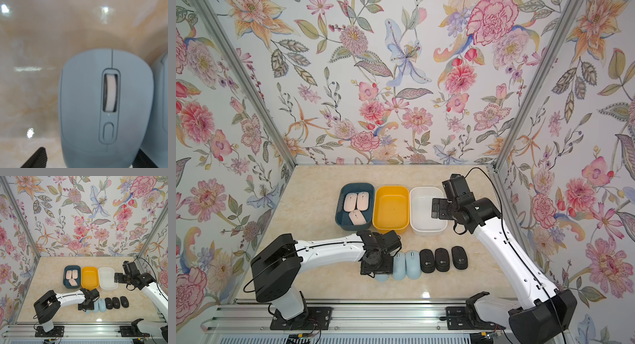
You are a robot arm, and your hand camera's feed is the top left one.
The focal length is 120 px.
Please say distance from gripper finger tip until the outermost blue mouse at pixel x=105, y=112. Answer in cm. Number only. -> 5
